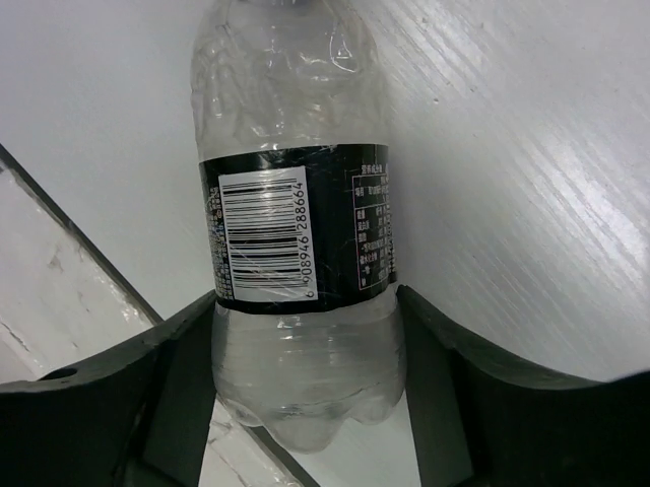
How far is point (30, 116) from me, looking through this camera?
About 17.7 cm.
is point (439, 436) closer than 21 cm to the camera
Yes.
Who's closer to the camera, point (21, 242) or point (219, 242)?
Point (219, 242).
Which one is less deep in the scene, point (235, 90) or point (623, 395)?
Point (623, 395).
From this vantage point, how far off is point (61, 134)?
About 17.6 cm.
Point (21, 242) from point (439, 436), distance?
About 21.1 cm.
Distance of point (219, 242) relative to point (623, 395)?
About 9.8 cm.
